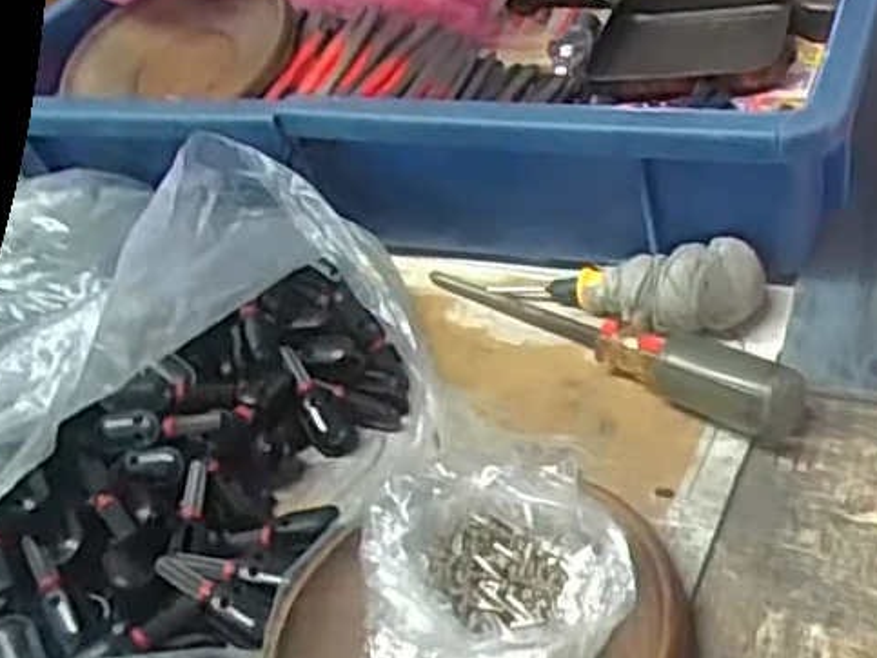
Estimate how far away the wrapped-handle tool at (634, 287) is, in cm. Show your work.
Opposite edges: (502, 293), (746, 242)
Actual size parallel to the image plane ~ 9.4 cm
Size in pixels = sqrt((746 - 502)**2 + (293 - 242)**2) = 249 px
Focal length ~ 1060 px
Distance = focal length * actual size / size in pixels = 1060 * 9.4 / 249 = 40.0 cm
